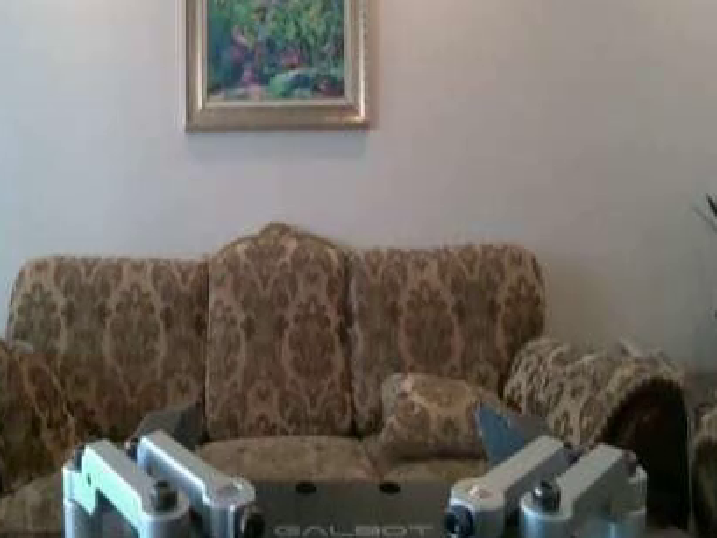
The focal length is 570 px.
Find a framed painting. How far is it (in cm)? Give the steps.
Pixel: (276, 30)
Opposite edges: (186, 31), (369, 31)
Size in the image = 369 - 186 = 183 px
Actual size ~ 79.9 cm
Distance = focal length * actual size / size in the image = 570 * 79.9 / 183 = 248.9 cm
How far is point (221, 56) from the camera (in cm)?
249.6
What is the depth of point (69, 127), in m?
2.473
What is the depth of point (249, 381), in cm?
207.8
